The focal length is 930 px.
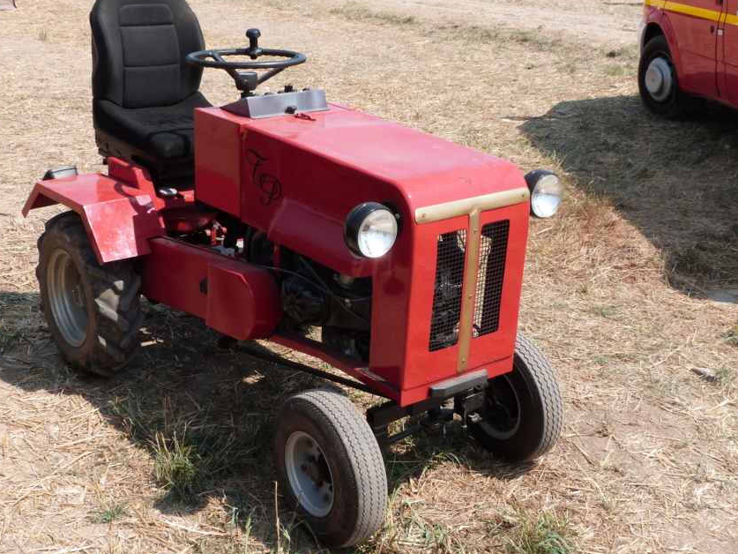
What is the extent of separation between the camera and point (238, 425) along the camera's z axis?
4.05 m

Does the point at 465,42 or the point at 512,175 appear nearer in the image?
the point at 512,175

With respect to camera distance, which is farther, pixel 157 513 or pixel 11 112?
pixel 11 112

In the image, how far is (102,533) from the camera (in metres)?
3.37

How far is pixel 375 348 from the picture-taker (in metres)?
3.23

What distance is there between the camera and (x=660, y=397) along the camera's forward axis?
173 inches

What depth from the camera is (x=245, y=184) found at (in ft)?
12.1

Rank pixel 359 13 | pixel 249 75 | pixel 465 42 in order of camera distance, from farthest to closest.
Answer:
pixel 359 13 > pixel 465 42 > pixel 249 75

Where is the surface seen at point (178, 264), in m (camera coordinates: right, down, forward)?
(-0.83, -0.06, 4.05)

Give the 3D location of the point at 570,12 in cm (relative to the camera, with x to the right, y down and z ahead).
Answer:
(341, -447, 1562)

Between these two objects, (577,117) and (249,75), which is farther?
(577,117)

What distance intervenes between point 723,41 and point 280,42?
726 centimetres

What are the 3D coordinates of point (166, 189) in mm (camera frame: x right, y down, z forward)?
(-977, -423, 4484)

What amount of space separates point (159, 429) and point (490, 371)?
4.95ft

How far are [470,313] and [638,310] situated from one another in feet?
7.92

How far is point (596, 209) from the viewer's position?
651cm

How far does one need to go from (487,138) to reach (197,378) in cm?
469

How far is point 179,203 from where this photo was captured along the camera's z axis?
4.42 metres

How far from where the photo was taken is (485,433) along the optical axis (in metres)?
3.89

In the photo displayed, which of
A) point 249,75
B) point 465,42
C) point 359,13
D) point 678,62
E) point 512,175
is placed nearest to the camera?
point 512,175

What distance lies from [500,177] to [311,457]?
121 centimetres

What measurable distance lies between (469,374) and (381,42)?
1034cm

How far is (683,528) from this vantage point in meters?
3.48
